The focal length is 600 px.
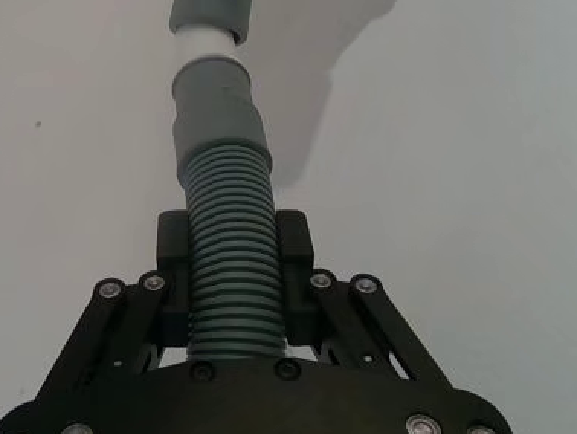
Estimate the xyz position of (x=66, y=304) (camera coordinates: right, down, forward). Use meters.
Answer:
(-0.100, 0.040, 0.266)

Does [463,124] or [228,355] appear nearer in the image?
[228,355]

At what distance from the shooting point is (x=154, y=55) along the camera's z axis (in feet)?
1.111

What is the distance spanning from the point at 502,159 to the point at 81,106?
0.238 metres

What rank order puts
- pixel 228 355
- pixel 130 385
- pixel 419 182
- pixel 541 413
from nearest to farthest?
1. pixel 130 385
2. pixel 228 355
3. pixel 541 413
4. pixel 419 182

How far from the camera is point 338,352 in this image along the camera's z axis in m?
0.133

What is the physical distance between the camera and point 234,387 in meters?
0.104

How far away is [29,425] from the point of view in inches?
3.68

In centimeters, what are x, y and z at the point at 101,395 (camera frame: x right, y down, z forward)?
(-3.1, 3.0, 10.0)

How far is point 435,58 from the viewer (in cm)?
25.8

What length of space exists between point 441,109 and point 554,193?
0.182 ft

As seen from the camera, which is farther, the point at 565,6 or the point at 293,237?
the point at 565,6

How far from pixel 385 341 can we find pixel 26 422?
0.072m

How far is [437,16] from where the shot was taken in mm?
269

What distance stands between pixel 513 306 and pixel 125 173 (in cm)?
18.7

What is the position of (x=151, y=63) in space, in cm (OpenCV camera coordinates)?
(-7.9, -8.9, 33.7)

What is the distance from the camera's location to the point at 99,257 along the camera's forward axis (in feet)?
0.891

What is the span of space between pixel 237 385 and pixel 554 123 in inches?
6.61

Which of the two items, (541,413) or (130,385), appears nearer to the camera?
(130,385)

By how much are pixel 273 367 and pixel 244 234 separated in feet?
0.160

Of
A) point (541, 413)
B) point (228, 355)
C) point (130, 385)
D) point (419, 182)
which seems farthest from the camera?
point (419, 182)

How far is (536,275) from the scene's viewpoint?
198mm

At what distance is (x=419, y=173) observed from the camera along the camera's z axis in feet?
0.761
